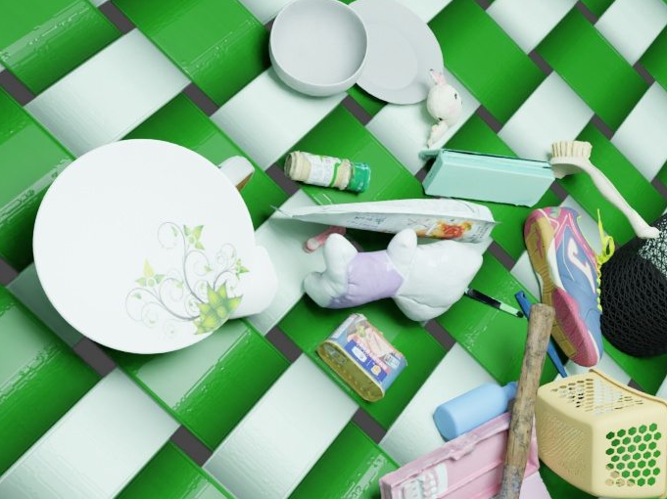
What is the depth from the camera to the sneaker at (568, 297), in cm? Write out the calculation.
Opposite edges: (549, 207), (594, 365)
Real span across the line of sight ≈ 23.1 cm
Apparent span = √((594 − 549)² + (365 − 207)²) = 164 px
Focal length ≈ 900 px
Distance = focal length × real span ÷ apparent span = 900 × 23.1 ÷ 164 = 126.8 cm
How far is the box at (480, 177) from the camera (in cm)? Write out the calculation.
Opposite edges: (429, 170), (551, 184)
Real span across the line of sight ≈ 17.6 cm
Apparent span = √((551 − 429)² + (184 − 170)²) = 123 px
Distance = focal length × real span ÷ apparent span = 900 × 17.6 ÷ 123 = 128.8 cm
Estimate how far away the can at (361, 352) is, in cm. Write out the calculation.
Opposite edges: (335, 329), (391, 385)
Real span across the line of sight ≈ 9.7 cm
Apparent span = √((391 − 335)² + (385 − 329)²) = 79 px
Distance = focal length × real span ÷ apparent span = 900 × 9.7 ÷ 79 = 110.5 cm
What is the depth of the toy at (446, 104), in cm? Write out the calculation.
Opposite edges: (433, 69), (433, 148)
Real span across the line of sight ≈ 11.3 cm
Apparent span = 148 − 69 = 79 px
Distance = focal length × real span ÷ apparent span = 900 × 11.3 ÷ 79 = 128.7 cm
